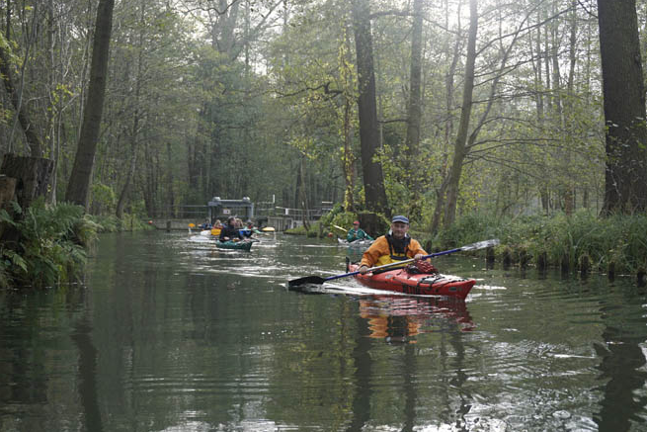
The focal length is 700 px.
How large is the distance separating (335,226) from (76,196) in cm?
1285

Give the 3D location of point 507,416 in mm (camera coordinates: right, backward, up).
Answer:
(1012, -3882, -1105)

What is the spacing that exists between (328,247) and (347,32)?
282 inches

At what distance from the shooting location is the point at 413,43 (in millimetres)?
25119

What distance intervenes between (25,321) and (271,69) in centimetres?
2102

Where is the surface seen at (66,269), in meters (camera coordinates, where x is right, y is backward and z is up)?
(-3.84, -10.52, -0.80)

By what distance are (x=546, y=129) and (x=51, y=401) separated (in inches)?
598

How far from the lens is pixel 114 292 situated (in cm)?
1003

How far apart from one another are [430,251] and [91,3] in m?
11.9

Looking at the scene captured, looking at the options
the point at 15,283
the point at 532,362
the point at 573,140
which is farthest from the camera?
the point at 573,140

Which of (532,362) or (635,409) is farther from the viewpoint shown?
(532,362)

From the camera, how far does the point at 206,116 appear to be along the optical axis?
1859 inches

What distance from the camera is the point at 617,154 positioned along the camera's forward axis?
12.2m

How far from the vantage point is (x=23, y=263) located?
29.6 feet

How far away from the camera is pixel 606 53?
41.7ft

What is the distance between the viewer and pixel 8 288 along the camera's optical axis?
30.5ft

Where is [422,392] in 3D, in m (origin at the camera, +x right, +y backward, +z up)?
(0.62, -4.40, -1.10)

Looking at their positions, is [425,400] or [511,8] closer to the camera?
[425,400]

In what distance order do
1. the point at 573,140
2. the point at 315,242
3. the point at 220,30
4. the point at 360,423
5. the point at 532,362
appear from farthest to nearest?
the point at 220,30 → the point at 315,242 → the point at 573,140 → the point at 532,362 → the point at 360,423

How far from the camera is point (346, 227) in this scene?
2663 cm

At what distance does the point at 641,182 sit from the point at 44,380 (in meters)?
10.8

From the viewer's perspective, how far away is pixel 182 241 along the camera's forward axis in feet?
87.1

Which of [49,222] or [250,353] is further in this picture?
[49,222]
